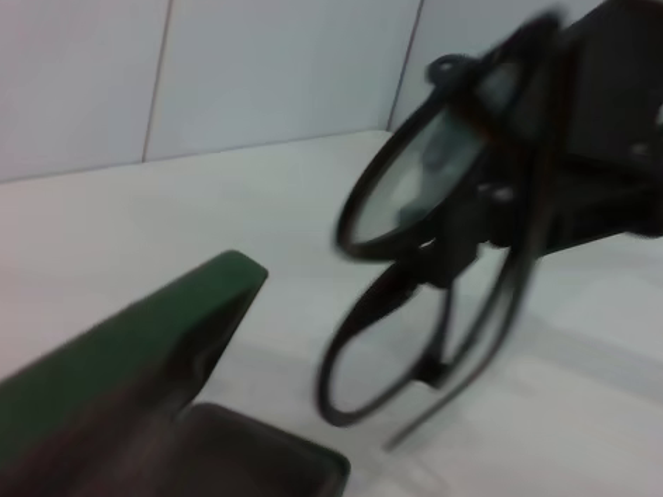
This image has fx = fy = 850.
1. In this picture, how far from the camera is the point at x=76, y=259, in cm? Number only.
45.1
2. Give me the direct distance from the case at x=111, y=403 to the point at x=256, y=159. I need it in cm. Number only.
49.1
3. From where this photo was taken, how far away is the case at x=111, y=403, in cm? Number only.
22.0
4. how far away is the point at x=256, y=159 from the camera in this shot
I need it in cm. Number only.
69.8
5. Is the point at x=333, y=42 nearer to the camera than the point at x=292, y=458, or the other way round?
point at x=292, y=458
